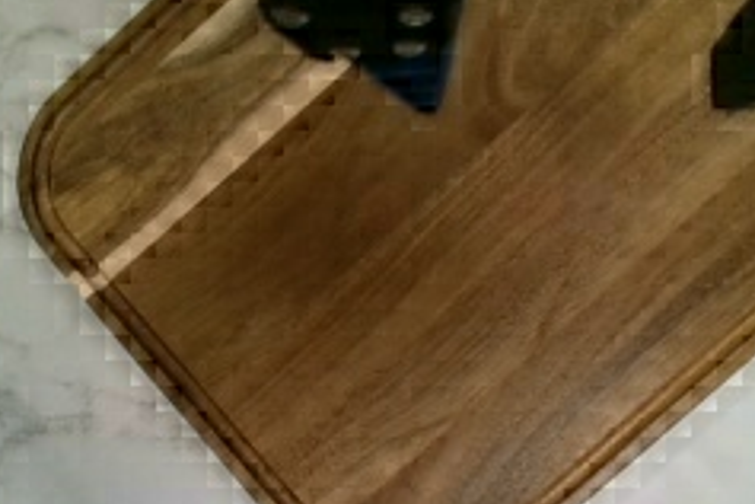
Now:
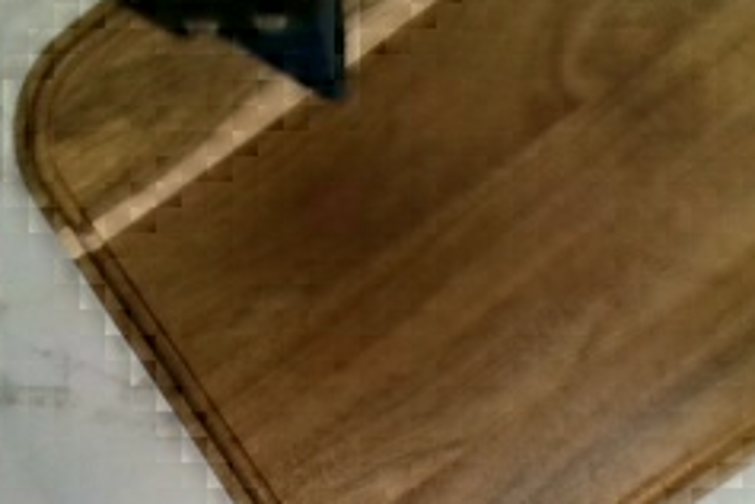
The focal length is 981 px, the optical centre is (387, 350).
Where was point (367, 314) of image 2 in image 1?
[351, 317]
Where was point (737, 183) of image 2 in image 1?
[659, 167]
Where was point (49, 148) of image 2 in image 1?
[51, 201]
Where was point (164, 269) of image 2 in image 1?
[166, 298]
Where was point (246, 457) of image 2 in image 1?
[257, 456]
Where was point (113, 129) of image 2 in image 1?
[107, 178]
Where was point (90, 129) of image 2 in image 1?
[85, 180]
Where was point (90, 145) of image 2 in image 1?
[89, 194]
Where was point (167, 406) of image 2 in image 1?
[181, 419]
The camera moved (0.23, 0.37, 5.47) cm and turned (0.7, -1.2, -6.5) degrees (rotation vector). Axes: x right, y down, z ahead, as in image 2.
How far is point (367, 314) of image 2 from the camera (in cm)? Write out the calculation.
Match in image 1: (351, 317)
Lens distortion: small
Corrected for the turn = (351, 317) rotated by (-0.7, 1.2, 6.5) degrees = (375, 326)
Disparity in y = 326 - 314 = 12 px
Pixels from centre = 326 - 350 = -24 px
Depth = (focal length × move down - pixels from centre × move ahead) / disparity = (981 × 0.37 - (-24) × 5.47) / 12 = (362.97 - (-131.28)) / 12 = 494.25 / 12 = 41.2 cm
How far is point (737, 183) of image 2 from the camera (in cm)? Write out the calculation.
Match in image 1: (659, 167)
Lens distortion: small
Corrected for the turn = (659, 167) rotated by (-0.7, 1.2, 6.5) degrees = (699, 211)
Disparity in x = 699 - 737 = -38 px
Pixels from centre = 699 - 387 = 312 px
Depth = (focal length × move right - pixels from centre × move ahead) / disparity = (981 × 0.23 - 312 × 5.47) / (-38) = (225.63 - 1706.64) / (-38) = -1481.01 / (-38) = 39.0 cm
